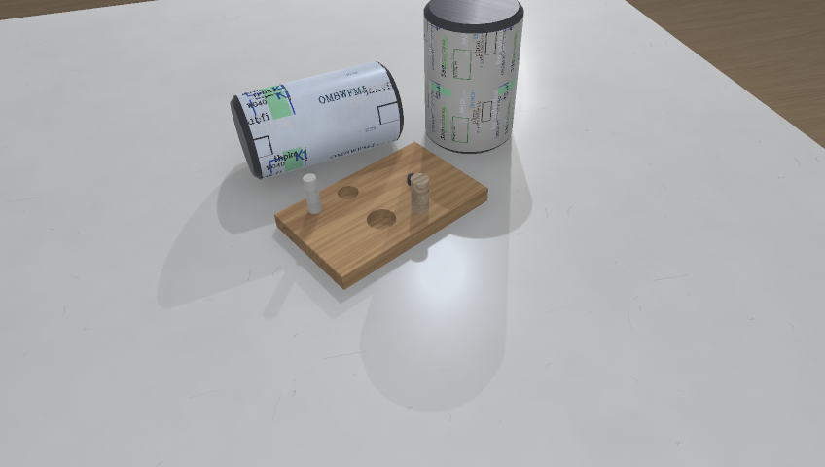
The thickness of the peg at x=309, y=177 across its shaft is 9mm.
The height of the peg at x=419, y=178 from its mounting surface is 26mm.
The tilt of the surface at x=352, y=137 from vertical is 5 deg.
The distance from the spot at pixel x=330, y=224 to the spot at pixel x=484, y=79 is 156mm.
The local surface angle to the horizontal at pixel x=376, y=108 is 63 deg.
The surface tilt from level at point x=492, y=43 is 90 deg.
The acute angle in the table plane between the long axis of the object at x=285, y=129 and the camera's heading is 67 deg.
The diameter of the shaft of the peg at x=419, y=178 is 13mm.
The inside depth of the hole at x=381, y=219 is 8mm.
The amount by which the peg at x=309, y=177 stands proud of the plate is 29mm.
